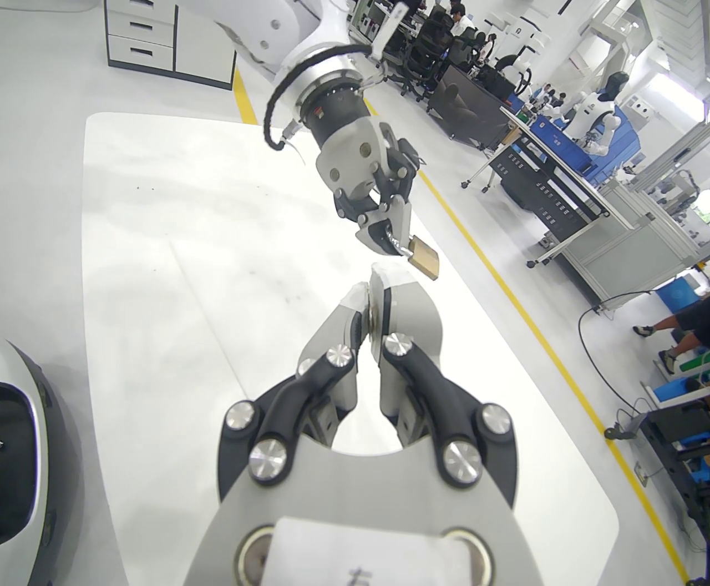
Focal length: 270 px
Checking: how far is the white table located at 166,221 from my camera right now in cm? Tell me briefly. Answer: 36 centimeters from the camera.
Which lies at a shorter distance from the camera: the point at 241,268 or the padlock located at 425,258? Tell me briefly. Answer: The padlock located at 425,258 is closest.
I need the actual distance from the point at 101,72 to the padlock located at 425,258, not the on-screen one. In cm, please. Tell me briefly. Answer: Around 266 centimeters, point to point.
